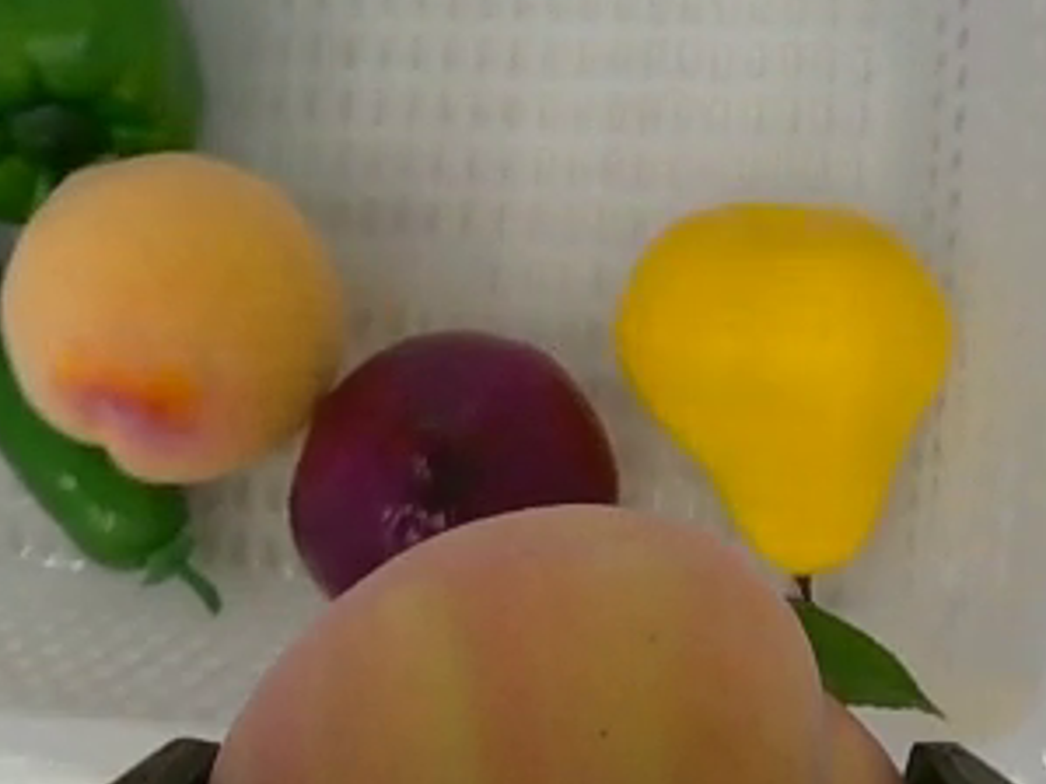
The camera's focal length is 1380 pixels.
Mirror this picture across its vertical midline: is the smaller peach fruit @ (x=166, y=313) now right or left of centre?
Right
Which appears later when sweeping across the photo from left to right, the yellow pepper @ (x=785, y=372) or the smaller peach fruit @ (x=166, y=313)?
The yellow pepper
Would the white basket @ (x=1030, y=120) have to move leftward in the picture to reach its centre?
Yes
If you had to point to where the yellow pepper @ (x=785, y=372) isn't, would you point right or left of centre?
Left
